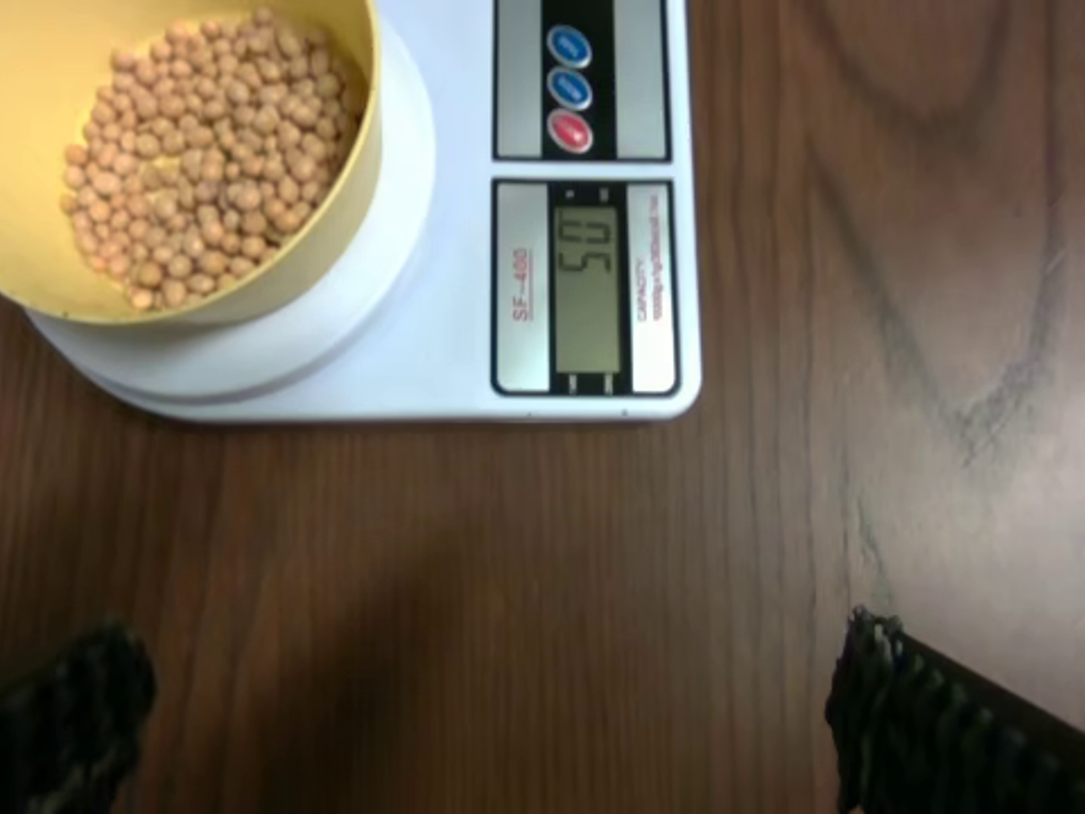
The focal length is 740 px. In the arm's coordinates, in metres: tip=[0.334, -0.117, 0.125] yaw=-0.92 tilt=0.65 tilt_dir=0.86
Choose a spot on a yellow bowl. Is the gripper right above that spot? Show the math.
Yellow bowl: at (10, 78)
Where the gripper would land: (556, 598)
Offset right in the image ~ -0.141 m
Offset up in the image ~ 0.138 m
Image right, in the arm's axes = (cos(yaw), sin(yaw)) = (cos(-0.92), sin(-0.92)) = (0.606, -0.796)
Image up, in the arm's axes = (-sin(yaw), cos(yaw)) = (0.796, 0.606)
Move = offset right * image right + offset up * image up = -0.141 * (0.606, -0.796) + 0.138 * (0.796, 0.606) = (0.024, 0.196) m
New position = tip + move = (0.334, -0.117) + (0.024, 0.196) = (0.358, 0.079) m
Distance to move = sqrt(0.024**2 + 0.196**2) = 0.197 m
Lined up (within 0.02 m)? 0.197 >= 0.02, so no
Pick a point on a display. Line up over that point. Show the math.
Display: at (588, 240)
Where the gripper would land: (556, 598)
Offset right in the image ~ 0.011 m
Offset up in the image ~ 0.105 m
Image right, in the arm's axes = (cos(yaw), sin(yaw)) = (cos(-0.92), sin(-0.92)) = (0.606, -0.796)
Image up, in the arm's axes = (-sin(yaw), cos(yaw)) = (0.796, 0.606)
Move = offset right * image right + offset up * image up = 0.011 * (0.606, -0.796) + 0.105 * (0.796, 0.606) = (0.090, 0.055) m
New position = tip + move = (0.334, -0.117) + (0.090, 0.055) = (0.424, -0.062) m
Distance to move = sqrt(0.090**2 + 0.055**2) = 0.105 m
Lined up to begin with (within 0.02 m)? 0.105 >= 0.02, so no
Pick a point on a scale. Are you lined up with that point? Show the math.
Scale: at (498, 308)
Where the gripper would land: (556, 598)
Offset right in the image ~ -0.016 m
Offset up in the image ~ 0.084 m
Image right, in the arm's axes = (cos(yaw), sin(yaw)) = (cos(-0.92), sin(-0.92)) = (0.606, -0.796)
Image up, in the arm's axes = (-sin(yaw), cos(yaw)) = (0.796, 0.606)
Move = offset right * image right + offset up * image up = -0.016 * (0.606, -0.796) + 0.084 * (0.796, 0.606) = (0.057, 0.064) m
New position = tip + move = (0.334, -0.117) + (0.057, 0.064) = (0.391, -0.053) m
Distance to move = sqrt(0.057**2 + 0.064**2) = 0.086 m
Lined up (within 0.02 m)? 0.086 >= 0.02, so no
